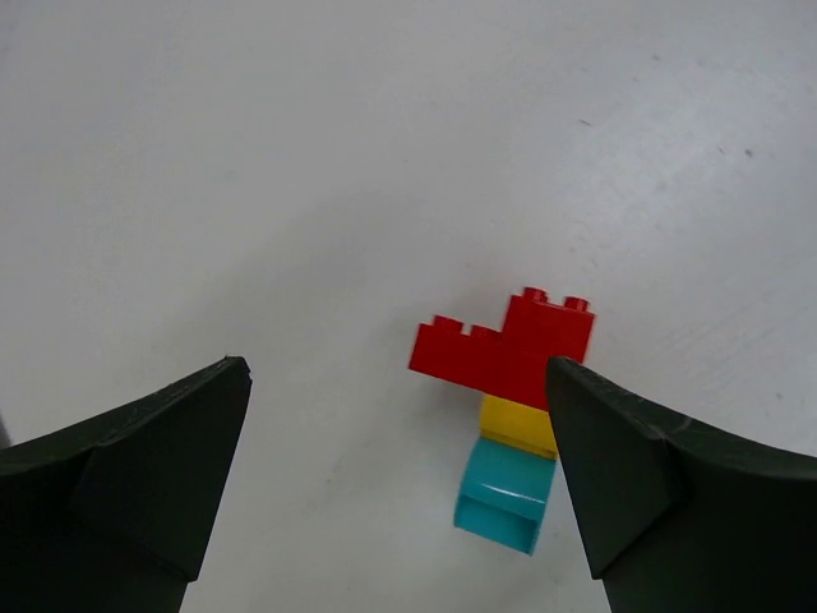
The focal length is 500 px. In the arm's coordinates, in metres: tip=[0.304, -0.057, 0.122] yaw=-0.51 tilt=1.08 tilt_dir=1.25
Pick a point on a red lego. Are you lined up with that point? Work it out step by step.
Red lego: pixel (494, 363)
Spot straight below the gripper: (436, 372)
Gap right in the image ≈ 0.023 m
Gap up in the image ≈ 0.002 m
Image right, in the arm's axes = (cos(yaw), sin(yaw)) = (cos(-0.51), sin(-0.51)) = (0.873, -0.488)
Image up, in the arm's axes = (-sin(yaw), cos(yaw)) = (0.488, 0.873)
Move = gap right * image right + gap up * image up = 0.023 * (0.873, -0.488) + 0.002 * (0.488, 0.873) = (0.021, -0.009) m
Goal = tip + move = (0.304, -0.057) + (0.021, -0.009) = (0.325, -0.066) m
Length of the move = sqrt(0.021^2 + (-0.009)^2) = 0.023 m
Lined up (within 0.02 m)? 0.023 >= 0.02, so no
